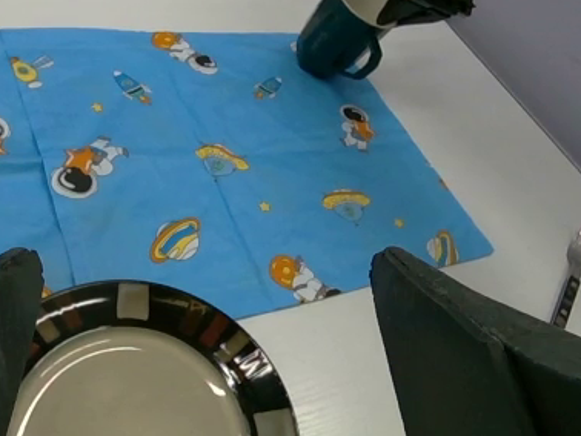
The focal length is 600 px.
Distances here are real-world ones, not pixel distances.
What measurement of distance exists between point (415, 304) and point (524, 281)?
1.880ft

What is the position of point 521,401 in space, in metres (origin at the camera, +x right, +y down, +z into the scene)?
(0.029, 0.023, 0.080)

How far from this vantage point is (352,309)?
1.759 feet

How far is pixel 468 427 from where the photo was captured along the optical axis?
0.320 ft

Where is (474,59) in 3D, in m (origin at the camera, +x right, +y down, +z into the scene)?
(0.275, -0.241, 0.923)

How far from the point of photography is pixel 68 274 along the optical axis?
0.441 metres

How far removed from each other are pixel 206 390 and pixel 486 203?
421 millimetres

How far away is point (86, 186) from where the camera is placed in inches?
19.49

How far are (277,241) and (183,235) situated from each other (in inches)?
3.48

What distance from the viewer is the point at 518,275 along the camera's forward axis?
654 millimetres

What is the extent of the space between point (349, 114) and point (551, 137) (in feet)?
1.084

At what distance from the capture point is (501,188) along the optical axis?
29.20 inches

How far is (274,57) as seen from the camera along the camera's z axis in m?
0.722

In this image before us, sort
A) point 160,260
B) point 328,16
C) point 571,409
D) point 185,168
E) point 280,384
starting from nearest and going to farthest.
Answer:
point 571,409 < point 280,384 < point 160,260 < point 185,168 < point 328,16

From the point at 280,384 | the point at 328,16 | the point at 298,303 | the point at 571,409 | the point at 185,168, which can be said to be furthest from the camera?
the point at 328,16

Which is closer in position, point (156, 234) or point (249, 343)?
point (249, 343)

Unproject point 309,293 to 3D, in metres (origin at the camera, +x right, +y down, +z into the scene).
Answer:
(0.015, 0.065, 0.526)

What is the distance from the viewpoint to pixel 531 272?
664 mm

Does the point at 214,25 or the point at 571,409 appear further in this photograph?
the point at 214,25

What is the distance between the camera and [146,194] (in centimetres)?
51.6

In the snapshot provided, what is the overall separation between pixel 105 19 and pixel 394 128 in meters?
0.358

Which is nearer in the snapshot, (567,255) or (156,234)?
(156,234)

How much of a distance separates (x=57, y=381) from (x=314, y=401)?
19.0 centimetres
